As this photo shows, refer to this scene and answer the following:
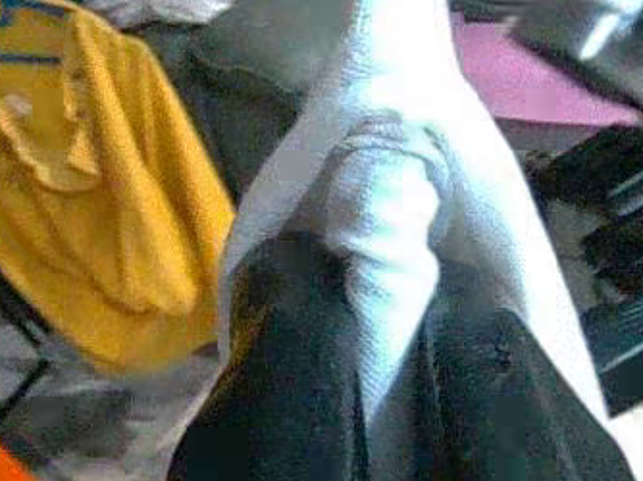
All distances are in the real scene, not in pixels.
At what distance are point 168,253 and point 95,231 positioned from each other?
0.093 m

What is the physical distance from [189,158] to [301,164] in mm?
851

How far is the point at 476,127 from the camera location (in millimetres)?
91

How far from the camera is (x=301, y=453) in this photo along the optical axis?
0.195 ft

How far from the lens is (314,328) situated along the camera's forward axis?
0.231 ft

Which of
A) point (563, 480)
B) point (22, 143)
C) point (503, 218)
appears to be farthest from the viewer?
point (22, 143)

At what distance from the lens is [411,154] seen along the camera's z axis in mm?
85

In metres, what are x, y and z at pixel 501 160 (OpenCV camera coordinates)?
(0.021, -0.009, 0.092)

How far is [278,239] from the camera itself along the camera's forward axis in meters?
0.087

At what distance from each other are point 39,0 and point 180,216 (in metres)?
0.289

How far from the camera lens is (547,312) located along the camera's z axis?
0.093 m

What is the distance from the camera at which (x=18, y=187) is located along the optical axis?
3.010ft

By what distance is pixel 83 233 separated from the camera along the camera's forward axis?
36.80 inches

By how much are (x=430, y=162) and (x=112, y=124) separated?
32.90 inches

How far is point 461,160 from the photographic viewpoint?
8.9 centimetres

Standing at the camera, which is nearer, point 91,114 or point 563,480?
point 563,480

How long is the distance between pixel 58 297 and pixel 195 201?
0.761 ft

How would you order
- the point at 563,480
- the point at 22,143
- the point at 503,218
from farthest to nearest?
the point at 22,143 → the point at 503,218 → the point at 563,480

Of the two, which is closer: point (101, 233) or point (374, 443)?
point (374, 443)

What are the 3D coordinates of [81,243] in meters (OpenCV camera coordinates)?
(-0.290, 0.003, 0.936)

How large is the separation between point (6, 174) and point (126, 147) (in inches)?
5.95

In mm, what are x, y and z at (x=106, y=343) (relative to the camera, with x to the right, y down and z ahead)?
(-283, 136, 1020)
